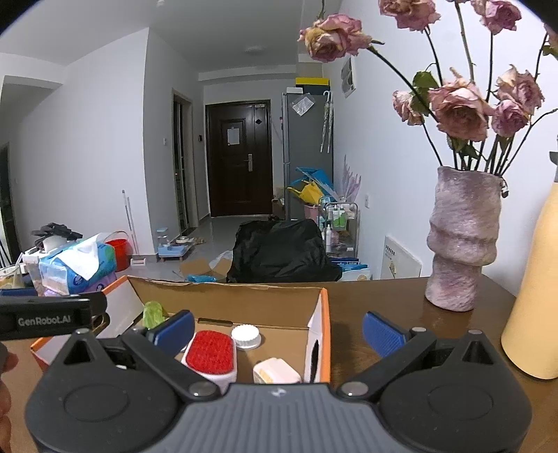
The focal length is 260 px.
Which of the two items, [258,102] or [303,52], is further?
[258,102]

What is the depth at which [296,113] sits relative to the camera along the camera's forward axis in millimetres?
2569

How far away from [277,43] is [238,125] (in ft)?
5.63

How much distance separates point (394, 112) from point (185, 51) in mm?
3261

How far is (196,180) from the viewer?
4.04m

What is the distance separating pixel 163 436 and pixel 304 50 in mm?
3880

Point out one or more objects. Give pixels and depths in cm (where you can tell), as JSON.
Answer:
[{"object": "white cap", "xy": [246, 337], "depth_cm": 32.9}, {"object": "worktop", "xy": [380, 296], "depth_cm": 44.7}, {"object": "red brush", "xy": [210, 354], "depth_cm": 24.3}, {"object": "cream block", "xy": [277, 371], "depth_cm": 23.6}, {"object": "yellow bottle", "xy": [537, 300]}]

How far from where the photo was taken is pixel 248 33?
94.20 inches

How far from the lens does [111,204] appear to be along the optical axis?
7.790 feet

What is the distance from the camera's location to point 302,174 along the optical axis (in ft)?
8.82

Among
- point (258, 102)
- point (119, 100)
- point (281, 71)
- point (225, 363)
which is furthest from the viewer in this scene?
point (258, 102)

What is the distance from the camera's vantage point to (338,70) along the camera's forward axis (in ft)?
6.76

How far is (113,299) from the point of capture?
0.34m

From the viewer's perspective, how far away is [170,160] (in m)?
3.00

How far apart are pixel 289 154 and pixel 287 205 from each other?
582 mm

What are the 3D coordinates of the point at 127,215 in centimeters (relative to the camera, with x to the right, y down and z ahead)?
(-164.2, -39.3, 242.9)

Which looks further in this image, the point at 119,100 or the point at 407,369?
the point at 119,100

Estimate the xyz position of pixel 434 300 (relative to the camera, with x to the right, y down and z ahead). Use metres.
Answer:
(0.276, 0.087, 0.400)
